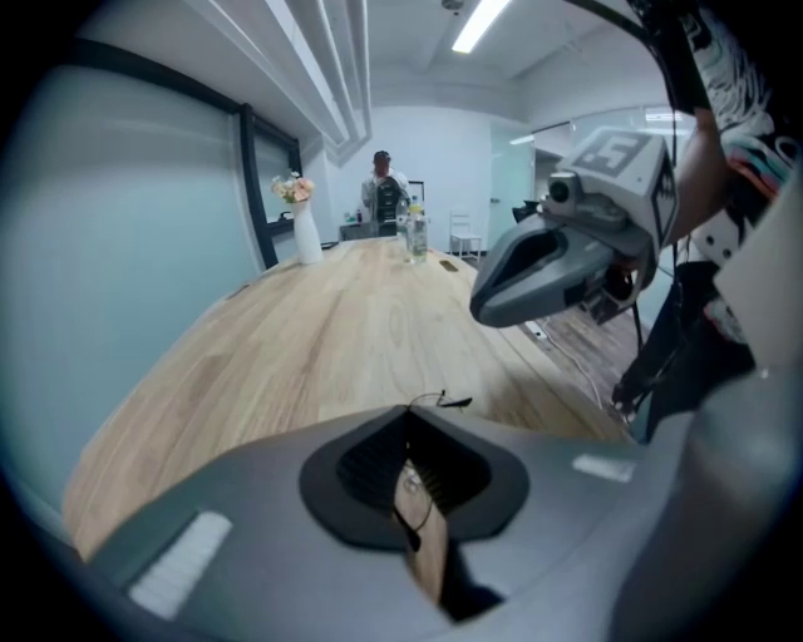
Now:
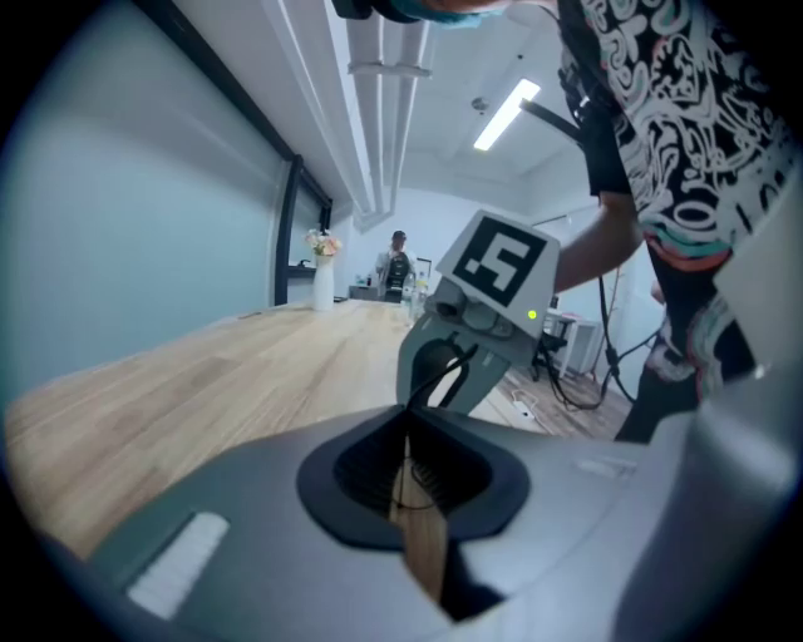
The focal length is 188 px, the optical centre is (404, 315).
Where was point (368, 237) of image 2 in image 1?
[347, 168]
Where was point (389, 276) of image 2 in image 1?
[379, 208]
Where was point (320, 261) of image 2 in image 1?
[296, 209]
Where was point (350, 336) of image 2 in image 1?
[345, 288]
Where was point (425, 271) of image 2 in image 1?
[419, 194]
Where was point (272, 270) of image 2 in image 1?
[252, 232]
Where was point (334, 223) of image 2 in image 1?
[306, 163]
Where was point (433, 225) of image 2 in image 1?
[419, 142]
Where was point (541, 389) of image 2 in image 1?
hidden
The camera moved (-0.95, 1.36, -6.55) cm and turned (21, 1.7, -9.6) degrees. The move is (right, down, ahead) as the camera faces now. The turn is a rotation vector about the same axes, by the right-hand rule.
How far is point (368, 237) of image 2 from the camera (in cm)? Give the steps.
Same point in image 1: (347, 168)
Lens distortion: too large to triangulate
Depth ≈ 313.6 cm
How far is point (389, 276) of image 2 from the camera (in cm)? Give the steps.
Same point in image 1: (379, 208)
Lens distortion: too large to triangulate
Depth ≈ 226.9 cm
